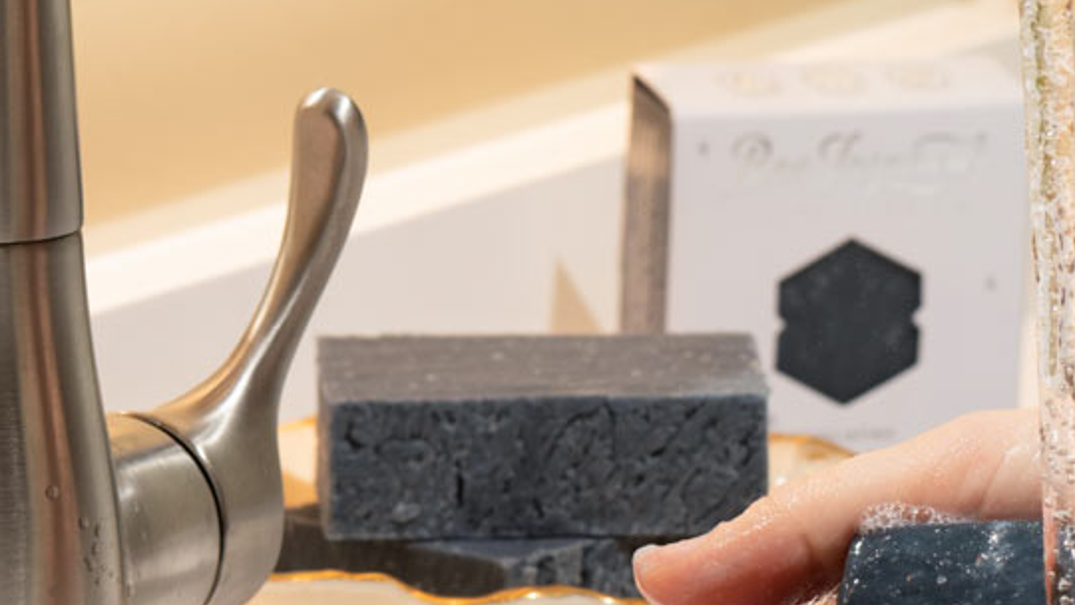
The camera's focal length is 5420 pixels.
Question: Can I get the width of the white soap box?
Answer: 8.5 cm

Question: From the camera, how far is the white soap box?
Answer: 113.2 cm

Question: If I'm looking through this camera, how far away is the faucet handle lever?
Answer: 94.0 cm

